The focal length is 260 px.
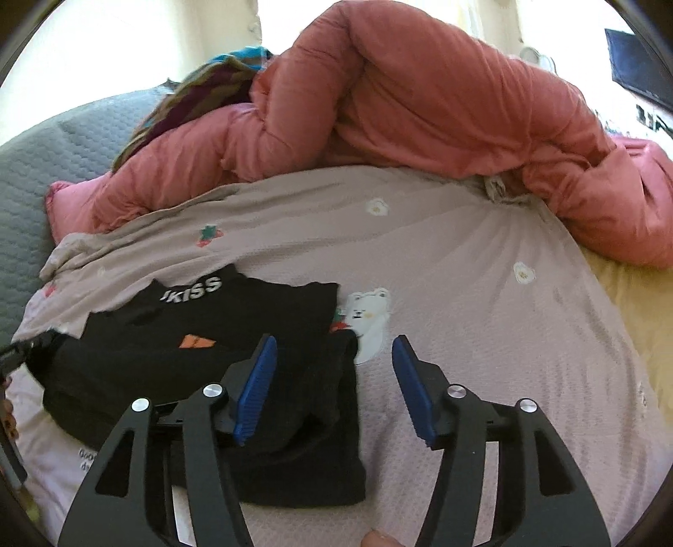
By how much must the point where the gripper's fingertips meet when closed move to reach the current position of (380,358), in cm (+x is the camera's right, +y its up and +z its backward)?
(3.9, -3.4, -8.4)

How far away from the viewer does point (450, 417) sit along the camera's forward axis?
6.5 cm

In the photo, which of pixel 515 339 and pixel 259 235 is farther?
pixel 259 235

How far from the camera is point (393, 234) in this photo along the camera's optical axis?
32.8 cm

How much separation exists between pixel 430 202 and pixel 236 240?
30.7cm

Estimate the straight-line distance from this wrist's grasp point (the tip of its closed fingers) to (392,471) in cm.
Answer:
10.0

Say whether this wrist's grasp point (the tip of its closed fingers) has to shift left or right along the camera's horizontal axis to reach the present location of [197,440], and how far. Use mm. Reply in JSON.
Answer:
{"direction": "left", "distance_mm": 37}

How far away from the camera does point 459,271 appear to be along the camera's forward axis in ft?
0.877

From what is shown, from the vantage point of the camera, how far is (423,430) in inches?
2.66

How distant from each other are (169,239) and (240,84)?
1.280ft

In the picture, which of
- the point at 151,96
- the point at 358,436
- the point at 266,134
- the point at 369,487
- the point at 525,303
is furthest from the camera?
the point at 151,96

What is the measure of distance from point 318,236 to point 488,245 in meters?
0.232

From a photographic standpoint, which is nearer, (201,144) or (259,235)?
(259,235)

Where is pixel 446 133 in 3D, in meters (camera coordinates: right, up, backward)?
(0.183, 0.233, -0.346)

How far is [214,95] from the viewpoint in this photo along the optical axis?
44.5 cm

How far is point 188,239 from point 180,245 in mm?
19

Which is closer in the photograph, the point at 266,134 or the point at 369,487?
the point at 369,487

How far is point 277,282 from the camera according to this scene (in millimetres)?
299

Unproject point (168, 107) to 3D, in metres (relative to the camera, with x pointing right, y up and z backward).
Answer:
(-0.402, 0.410, -0.430)

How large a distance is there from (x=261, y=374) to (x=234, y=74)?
627 millimetres

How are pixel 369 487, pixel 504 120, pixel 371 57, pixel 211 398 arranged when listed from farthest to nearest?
pixel 371 57 → pixel 504 120 → pixel 369 487 → pixel 211 398

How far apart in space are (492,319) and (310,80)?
42.4 centimetres

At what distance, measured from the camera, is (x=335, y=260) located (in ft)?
1.032

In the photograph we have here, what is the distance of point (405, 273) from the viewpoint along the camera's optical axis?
28.1 cm

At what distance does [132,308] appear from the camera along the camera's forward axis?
0.291 meters

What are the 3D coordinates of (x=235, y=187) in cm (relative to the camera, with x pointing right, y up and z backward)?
(-19.4, 17.5, -46.0)

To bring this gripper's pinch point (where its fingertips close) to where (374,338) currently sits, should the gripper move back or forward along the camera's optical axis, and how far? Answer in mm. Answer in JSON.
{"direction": "forward", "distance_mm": 100}
